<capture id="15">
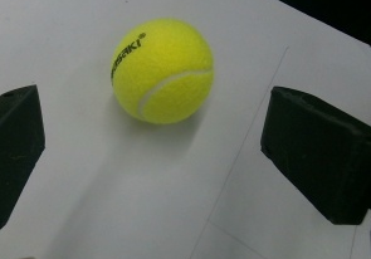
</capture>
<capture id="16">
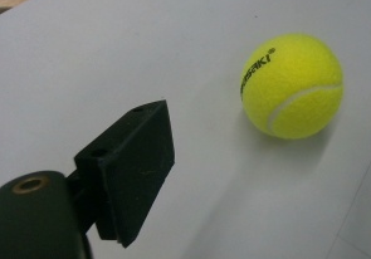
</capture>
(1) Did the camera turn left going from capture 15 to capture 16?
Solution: yes
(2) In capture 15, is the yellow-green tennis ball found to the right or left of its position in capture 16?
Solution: left
